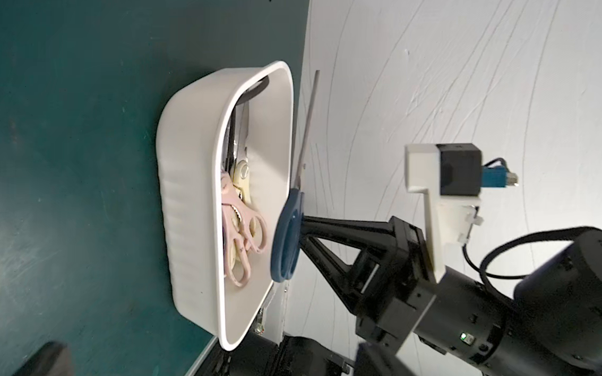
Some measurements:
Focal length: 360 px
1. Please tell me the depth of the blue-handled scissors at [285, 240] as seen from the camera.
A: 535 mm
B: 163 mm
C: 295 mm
C
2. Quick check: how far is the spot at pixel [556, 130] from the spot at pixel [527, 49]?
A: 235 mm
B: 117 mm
B
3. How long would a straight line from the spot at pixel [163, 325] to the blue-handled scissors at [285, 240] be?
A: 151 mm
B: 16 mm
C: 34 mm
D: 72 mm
A
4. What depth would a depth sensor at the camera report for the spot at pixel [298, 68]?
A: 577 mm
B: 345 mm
A
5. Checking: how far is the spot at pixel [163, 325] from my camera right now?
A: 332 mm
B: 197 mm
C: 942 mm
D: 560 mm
A
